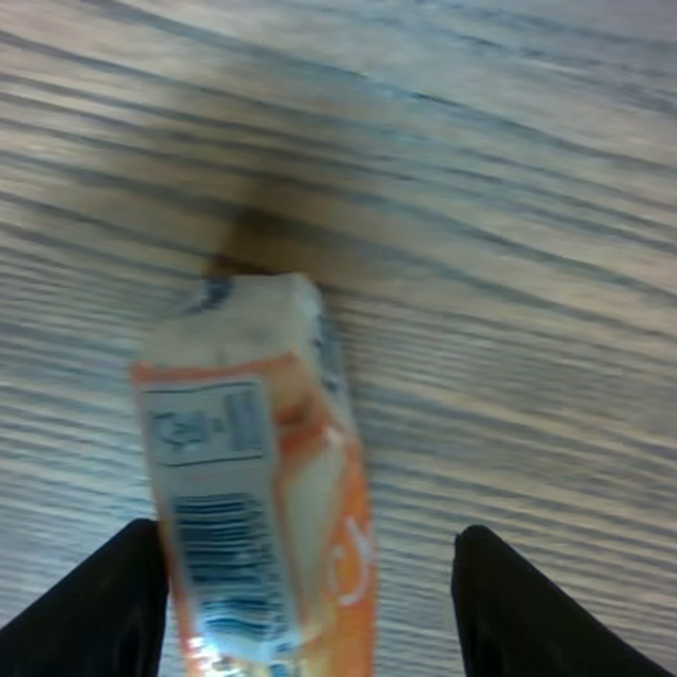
Judging by the wrist camera, the tool tip reaches alignment with the packet by moving up.
The left-right offset of the packet with respect to the end effector is 11 mm to the left.
